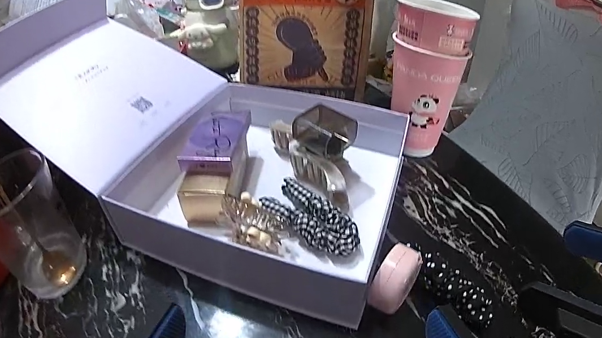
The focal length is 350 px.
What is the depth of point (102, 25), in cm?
35.9
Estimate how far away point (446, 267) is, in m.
0.249
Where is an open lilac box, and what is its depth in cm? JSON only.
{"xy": [248, 268], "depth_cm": 23.3}
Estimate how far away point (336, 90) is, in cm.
40.5
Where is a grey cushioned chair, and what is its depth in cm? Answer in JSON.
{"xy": [581, 124], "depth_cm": 59.9}
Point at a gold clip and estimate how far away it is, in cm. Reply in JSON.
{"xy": [251, 223], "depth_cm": 26.4}
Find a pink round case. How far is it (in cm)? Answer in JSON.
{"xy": [398, 276], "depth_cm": 21.8}
